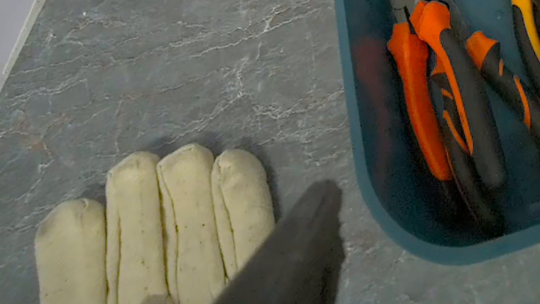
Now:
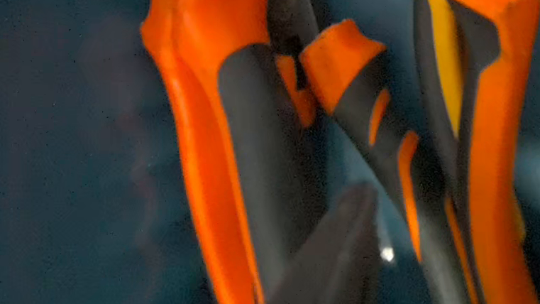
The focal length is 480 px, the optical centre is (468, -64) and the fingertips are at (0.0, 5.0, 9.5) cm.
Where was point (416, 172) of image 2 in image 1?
[522, 87]
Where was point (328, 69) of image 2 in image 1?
[477, 47]
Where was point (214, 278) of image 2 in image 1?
[421, 142]
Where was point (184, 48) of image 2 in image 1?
[421, 32]
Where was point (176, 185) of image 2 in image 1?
[398, 115]
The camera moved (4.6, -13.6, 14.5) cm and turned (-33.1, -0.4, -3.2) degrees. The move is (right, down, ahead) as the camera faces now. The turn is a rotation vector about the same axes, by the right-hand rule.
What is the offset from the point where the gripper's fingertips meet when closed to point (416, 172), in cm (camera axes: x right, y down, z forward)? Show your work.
In image 1: (522, 87)
Lens distortion: small
Without the rotation = (522, 87) rotated by (33.1, 0.4, 3.2) degrees = (524, -195)
Disparity in y = -195 - 172 = -367 px
Pixels from centre = -195 - (-64) = -131 px
Depth = (focal length × move down - pixels from centre × move ahead) / disparity = (480 × (-13.6) - (-131) × 14.5) / (-367) = (-6528 - (-1899.5)) / (-367) = -4628.5 / (-367) = 12.6 cm
Right of the camera ≈ -1.4 cm
Down from the camera ≈ 5.8 cm
Offset = (right, down, depth) - fingertips = (-1.4, 5.8, 12.6) - (0.0, 5.0, 9.5) = (-1.4, 0.8, 3.1) cm
Would the fingertips close on that exact spot? no
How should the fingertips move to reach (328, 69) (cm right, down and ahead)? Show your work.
In image 1: (477, 47)
Lens distortion: small
Without the rotation = (477, 47) rotated by (33.1, 0.4, 3.2) degrees = (483, -239)
Disparity in y = -239 - 69 = -308 px
Pixels from centre = -239 - (-64) = -175 px
Depth = (focal length × move down - pixels from centre × move ahead) / disparity = (480 × (-13.6) - (-175) × 14.5) / (-308) = (-6528 - (-2537.5)) / (-308) = -3990.5 / (-308) = 13.0 cm
Right of the camera ≈ -3.8 cm
Down from the camera ≈ 3.4 cm
Offset = (right, down, depth) - fingertips = (-3.8, 3.4, 13.0) - (0.0, 5.0, 9.5) = (-3.8, -1.6, 3.5) cm
Would the fingertips close on that exact spot? no
